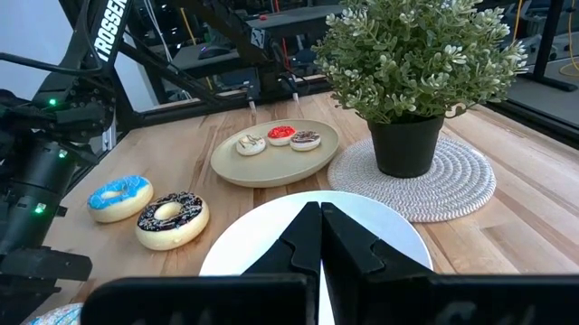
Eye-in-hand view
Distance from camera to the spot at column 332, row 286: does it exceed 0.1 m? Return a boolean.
False
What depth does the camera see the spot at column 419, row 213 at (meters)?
Maybe 0.31 m.
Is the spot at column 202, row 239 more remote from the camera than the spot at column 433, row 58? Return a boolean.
True
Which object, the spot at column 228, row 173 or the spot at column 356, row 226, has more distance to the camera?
The spot at column 228, row 173, by depth.
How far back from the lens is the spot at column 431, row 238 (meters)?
Depth: 0.28 m.
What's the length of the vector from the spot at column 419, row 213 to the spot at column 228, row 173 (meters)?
~0.26 m
